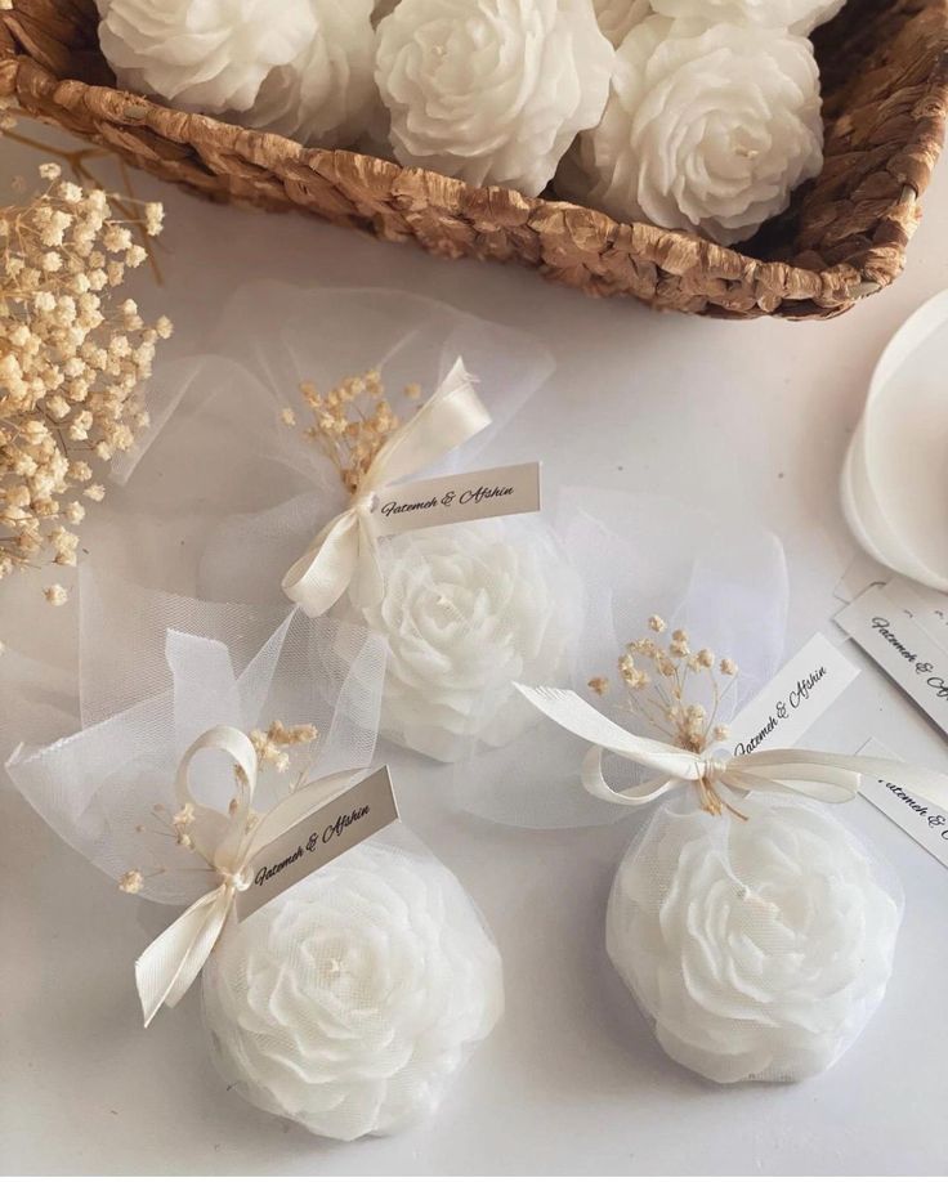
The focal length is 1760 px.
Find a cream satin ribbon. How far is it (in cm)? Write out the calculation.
Pixel: (226, 860)
Edge pixels: (146, 1025), (251, 744)
Size in pixels = sqrt((251 - 146)^2 + (1025 - 744)^2) = 300 px
True size: about 6.1 cm
Depth = focal length * true size / size in pixels = 1760 * 6.1 / 300 = 35.8 cm
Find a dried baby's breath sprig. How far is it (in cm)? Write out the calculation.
Pixel: (671, 688)
Edge pixels: (648, 621), (741, 816)
Size in pixels = sqrt((741 - 648)^2 + (816 - 621)^2) = 216 px
True size: about 4.7 cm
Depth = focal length * true size / size in pixels = 1760 * 4.7 / 216 = 38.3 cm
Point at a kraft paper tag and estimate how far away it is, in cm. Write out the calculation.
Pixel: (456, 498)
Edge pixels: (372, 514), (539, 484)
Size in pixels = sqrt((539 - 372)^2 + (514 - 484)^2) = 170 px
True size: about 3.7 cm
Depth = focal length * true size / size in pixels = 1760 * 3.7 / 170 = 38.3 cm
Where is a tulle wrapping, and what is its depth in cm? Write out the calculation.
Pixel: (429, 573)
Edge pixels: (236, 295), (530, 724)
Size in pixels = sqrt((530 - 236)^2 + (724 - 295)^2) = 520 px
True size: about 11.7 cm
Depth = focal length * true size / size in pixels = 1760 * 11.7 / 520 = 39.6 cm
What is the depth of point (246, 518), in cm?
40.0
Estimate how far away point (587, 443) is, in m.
0.416
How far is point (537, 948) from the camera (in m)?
0.384
